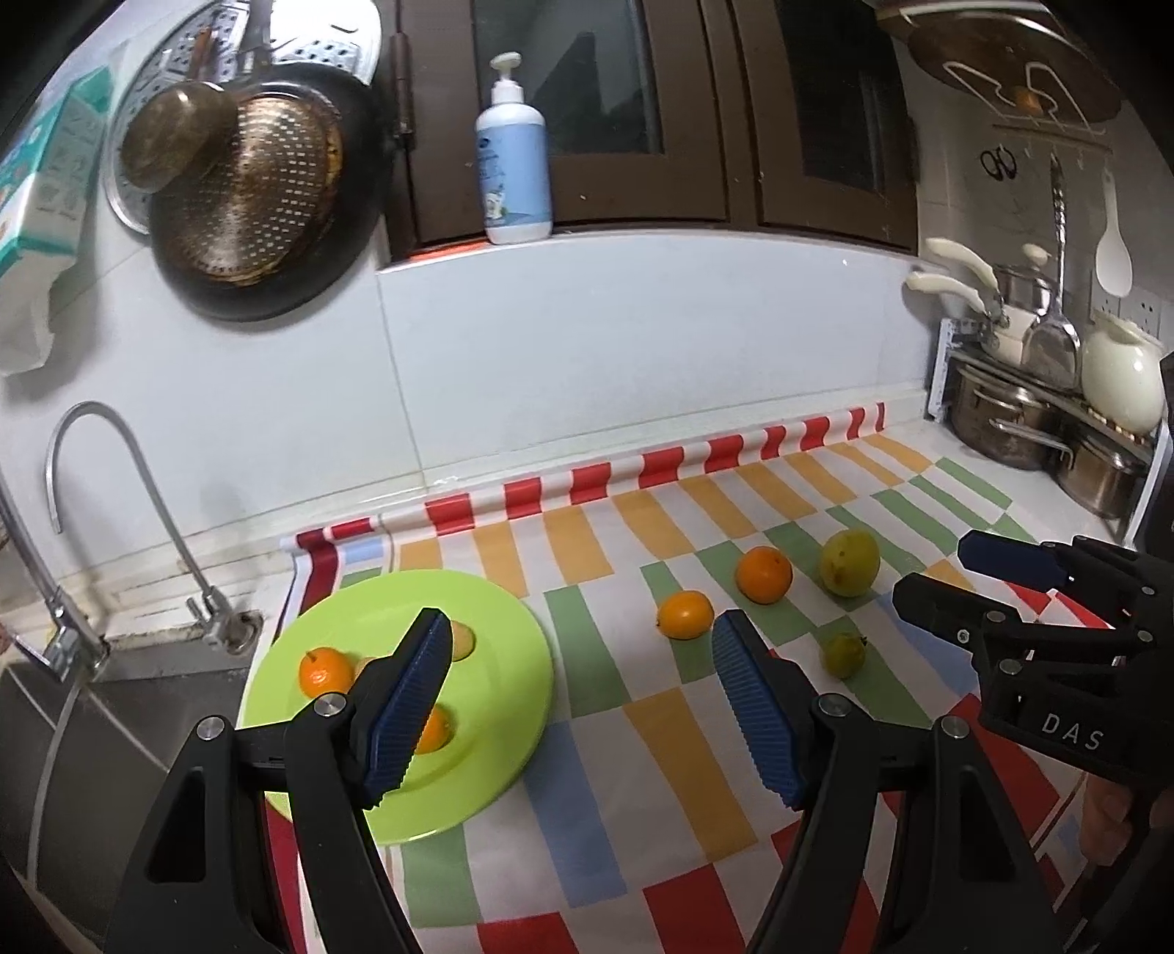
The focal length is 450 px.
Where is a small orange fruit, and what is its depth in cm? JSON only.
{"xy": [685, 615], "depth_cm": 27.8}
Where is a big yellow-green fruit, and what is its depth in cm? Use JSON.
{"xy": [850, 562], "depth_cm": 27.4}
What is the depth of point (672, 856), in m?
0.165
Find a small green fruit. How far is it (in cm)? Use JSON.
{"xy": [843, 654], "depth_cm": 23.2}
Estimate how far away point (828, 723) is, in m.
0.066
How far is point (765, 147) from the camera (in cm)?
38.3
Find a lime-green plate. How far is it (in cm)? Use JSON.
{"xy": [507, 661], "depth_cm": 27.1}
